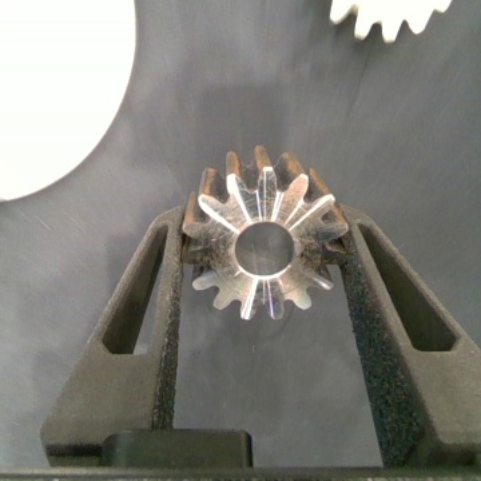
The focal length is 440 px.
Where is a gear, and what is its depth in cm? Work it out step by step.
Position in the image: (263, 219)
Edges: (185, 213), (322, 251)
Size in pixels = sqrt((322 - 185)^2 + (251 - 213)^2) = 142 px
True size: about 3.5 cm
Depth = focal length * true size / size in pixels = 440 * 3.5 / 142 = 10.8 cm
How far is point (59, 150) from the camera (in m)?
0.161
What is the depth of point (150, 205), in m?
0.171
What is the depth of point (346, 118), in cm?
16.0
